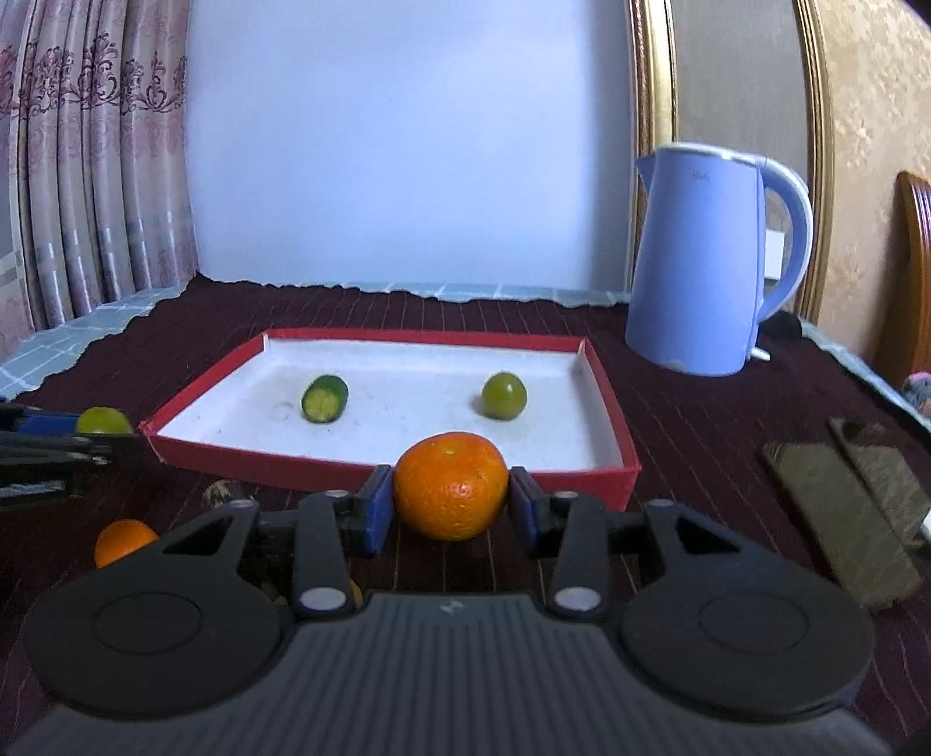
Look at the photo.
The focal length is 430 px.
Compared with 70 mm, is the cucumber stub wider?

nope

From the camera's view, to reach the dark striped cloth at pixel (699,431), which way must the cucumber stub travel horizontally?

right

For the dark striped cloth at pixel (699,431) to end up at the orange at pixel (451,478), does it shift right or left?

left

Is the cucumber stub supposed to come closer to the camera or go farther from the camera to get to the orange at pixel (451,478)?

closer

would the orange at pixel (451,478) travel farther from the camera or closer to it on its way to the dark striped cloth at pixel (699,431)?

farther

